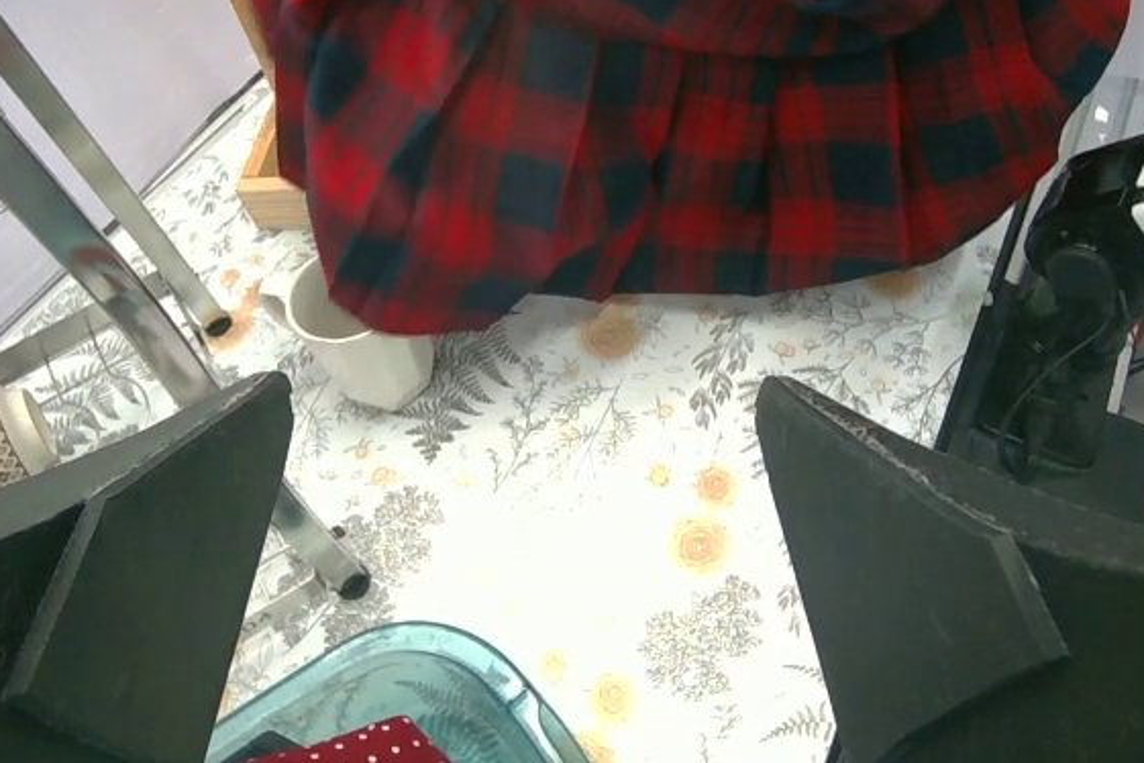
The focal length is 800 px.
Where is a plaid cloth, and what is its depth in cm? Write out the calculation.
Location: (567, 90)
Edge pixels: (276, 67), (1104, 67)
Apparent size = 1104 - 276 = 828 px
Real size ~ 47.3 cm
Distance from the camera = focal length * real size / apparent size = 800 * 47.3 / 828 = 45.7 cm
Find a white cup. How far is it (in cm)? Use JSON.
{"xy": [380, 370], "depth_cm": 53.5}
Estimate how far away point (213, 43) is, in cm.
83.4
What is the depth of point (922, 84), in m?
0.476
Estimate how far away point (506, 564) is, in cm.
51.5
